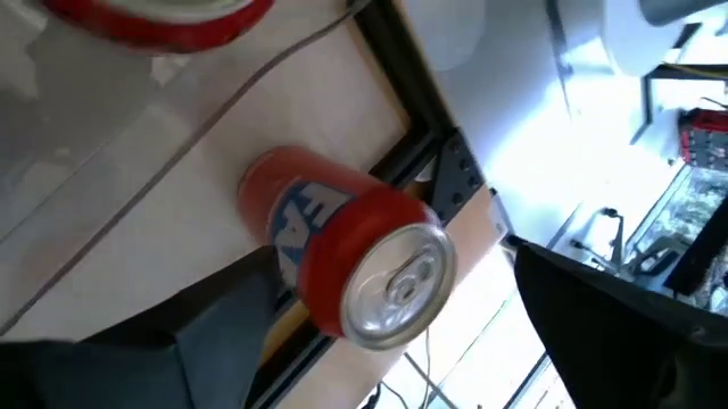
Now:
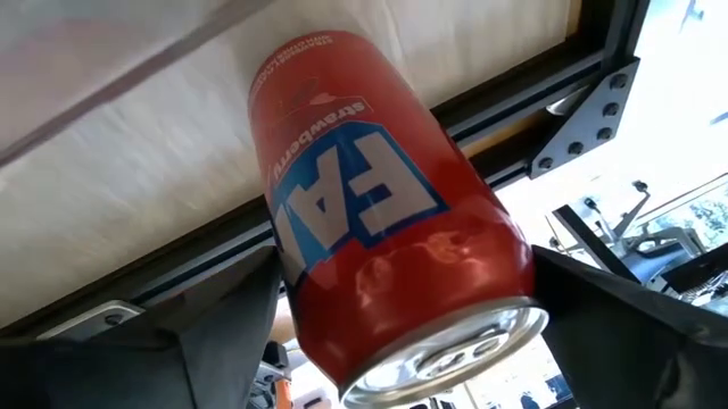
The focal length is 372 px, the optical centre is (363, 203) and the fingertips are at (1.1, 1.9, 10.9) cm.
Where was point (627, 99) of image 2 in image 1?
[470, 154]
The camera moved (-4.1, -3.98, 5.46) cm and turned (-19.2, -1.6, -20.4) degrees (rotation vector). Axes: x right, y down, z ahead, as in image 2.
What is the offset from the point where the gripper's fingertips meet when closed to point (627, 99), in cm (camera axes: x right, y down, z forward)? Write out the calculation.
In image 1: (470, 154)
Lens distortion: small
Without the rotation = (470, 154) rotated by (19.2, 1.6, 20.4) degrees = (526, 67)
Shift in x = 526 - 627 = -101 px
Pixels from centre = 526 - 363 = 163 px
Depth = (focal length * move right - pixels from centre * move ahead) / shift = (372 * (-4.1) - 163 * 5.46) / (-101) = (-1525.2 - 889.98) / (-101) = -2415.18 / (-101) = 23.9 cm
Right of the camera ≈ 17.2 cm
Down from the camera ≈ -6.8 cm
From the fingertips = (right, down, depth) - fingertips = (17.2, -6.8, 23.9) - (1.1, 1.9, 10.9) = (16.1, -8.7, 13.0) cm
Would the fingertips close on that exact spot? no
